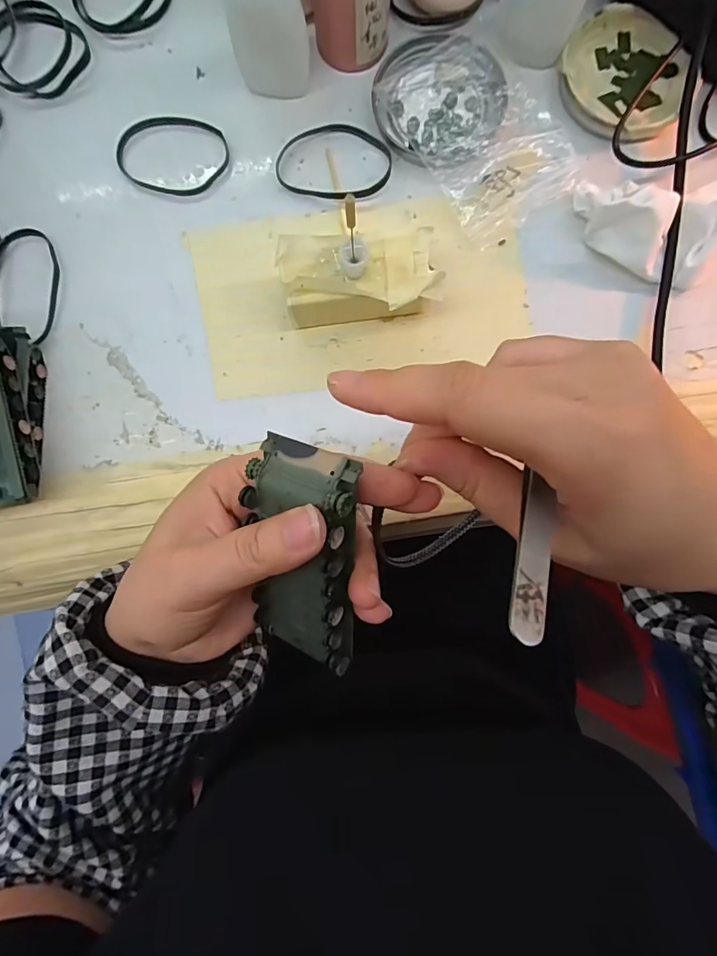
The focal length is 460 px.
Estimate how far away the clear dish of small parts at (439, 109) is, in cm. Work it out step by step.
Edge pixels: (371, 100), (507, 100)
Physical span ≈ 8.2 cm
Span in pixels = 507 - 371 = 136 px
Distance = focal length × physical span / span in pixels = 460 × 8.2 / 136 = 27.7 cm
